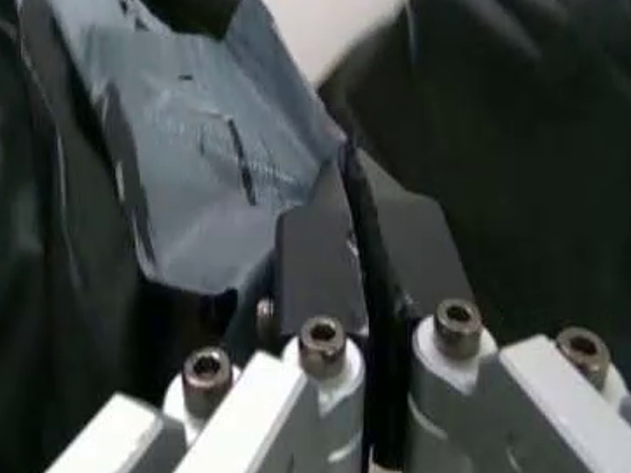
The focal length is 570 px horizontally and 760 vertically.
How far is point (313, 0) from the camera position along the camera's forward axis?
0.496 m

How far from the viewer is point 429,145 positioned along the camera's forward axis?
370 millimetres

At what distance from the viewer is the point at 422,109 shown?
0.369 m

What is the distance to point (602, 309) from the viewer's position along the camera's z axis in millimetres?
339

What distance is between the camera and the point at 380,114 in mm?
382

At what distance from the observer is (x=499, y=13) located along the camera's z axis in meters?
0.342

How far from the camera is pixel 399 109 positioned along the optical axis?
37.6 cm
